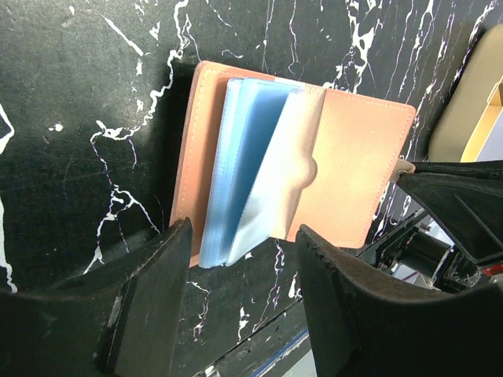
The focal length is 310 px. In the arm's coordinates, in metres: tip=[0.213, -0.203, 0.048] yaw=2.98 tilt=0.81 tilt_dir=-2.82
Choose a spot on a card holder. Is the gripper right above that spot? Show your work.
Card holder: at (341, 143)
Spot straight below the gripper: (239, 227)
Gap right in the image ≈ 0.082 m
Gap up in the image ≈ 0.023 m
Image right, in the arm's axes = (cos(yaw), sin(yaw)) = (cos(2.98), sin(2.98)) = (-0.987, 0.161)
Image up, in the arm's axes = (-sin(yaw), cos(yaw)) = (-0.161, -0.987)
Move = gap right * image right + gap up * image up = 0.082 * (-0.987, 0.161) + 0.023 * (-0.161, -0.987) = (-0.085, -0.009) m
Goal = tip + move = (0.213, -0.203) + (-0.085, -0.009) = (0.128, -0.212) m
Distance to move = sqrt((-0.085)^2 + (-0.009)^2) = 0.085 m
Lined up (within 0.02 m)? 0.085 >= 0.02, so no
